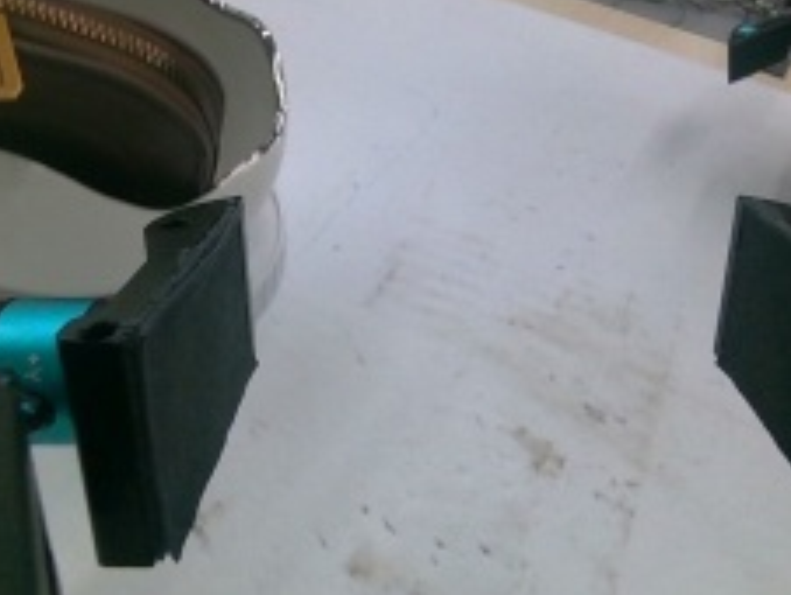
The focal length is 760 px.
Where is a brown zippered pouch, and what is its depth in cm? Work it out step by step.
Position in the image: (36, 75)
Edge pixels: (32, 158), (83, 5)
Span in the image = sqrt((83 - 32)^2 + (158 - 5)^2) = 161 px
True span ≈ 4.3 cm
Distance from the camera = focal length * true span / span in the image = 760 * 4.3 / 161 = 20.3 cm
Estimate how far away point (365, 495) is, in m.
0.241
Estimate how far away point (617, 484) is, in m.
0.260
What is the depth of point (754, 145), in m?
0.488
